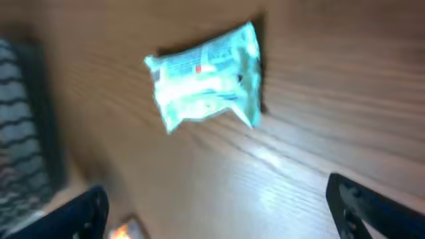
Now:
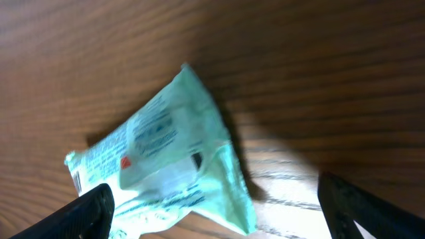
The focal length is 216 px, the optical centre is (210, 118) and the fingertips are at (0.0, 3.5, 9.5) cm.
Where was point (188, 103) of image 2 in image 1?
[244, 47]
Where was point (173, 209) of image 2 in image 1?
[217, 100]
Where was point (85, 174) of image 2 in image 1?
[165, 72]
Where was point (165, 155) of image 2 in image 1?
[222, 72]
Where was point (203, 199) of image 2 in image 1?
[236, 98]
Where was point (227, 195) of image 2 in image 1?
[248, 102]
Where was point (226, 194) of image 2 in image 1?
[247, 102]
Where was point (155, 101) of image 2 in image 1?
[222, 38]
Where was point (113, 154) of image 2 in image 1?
[190, 64]
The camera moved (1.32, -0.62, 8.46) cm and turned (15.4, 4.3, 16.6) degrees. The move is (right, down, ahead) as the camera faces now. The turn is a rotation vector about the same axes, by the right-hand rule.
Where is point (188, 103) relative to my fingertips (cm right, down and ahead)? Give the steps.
Match in image 1: (244, 47)
Lens distortion: small
Corrected for the turn = (244, 47) rotated by (-15.4, -4.3, -16.6) degrees = (214, 103)
Parallax in x = 214 - 188 = 26 px
Pixels from centre = 214 - 210 = 4 px
Depth = (focal length * move right - pixels from centre * move ahead) / parallax = (216 * 1.32 - 4 * 8.46) / 26 = (285.12 - 33.84) / 26 = 251.28 / 26 = 9.7 cm
Right of the camera = (x - centre x) * depth / focal length = (188 - 210) * 9.7 / 216 = -1.0 cm
Down from the camera = (y - centre y) * depth / focal length = (103 - 118) * 9.7 / 216 = -0.7 cm
From the fingertips = (right, down, depth) - fingertips = (-1.0, -0.7, 9.7) - (0.0, 3.5, 9.5) = (-1.0, -4.2, 0.2) cm
Between the fingers? no
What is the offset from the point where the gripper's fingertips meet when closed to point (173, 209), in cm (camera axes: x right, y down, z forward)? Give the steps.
Match in image 1: (217, 100)
Lens distortion: small
Corrected for the turn = (217, 100) rotated by (-15.4, -4.3, -16.6) degrees = (204, 159)
Parallax in y = 159 - 209 = -50 px
Pixels from centre = 159 - 118 = 41 px
Depth = (focal length * move down - pixels from centre * move ahead) / parallax = (216 * (-0.62) - 41 * 8.46) / (-50) = (-133.92 - 346.86) / (-50) = -480.78 / (-50) = 9.6 cm
Right of the camera = (x - centre x) * depth / focal length = (173 - 210) * 9.6 / 216 = -1.6 cm
Down from the camera = (y - centre y) * depth / focal length = (209 - 118) * 9.6 / 216 = 4.0 cm
From the fingertips = (right, down, depth) - fingertips = (-1.6, 4.0, 9.6) - (0.0, 3.5, 9.5) = (-1.6, 0.5, 0.1) cm
Between the fingers? yes
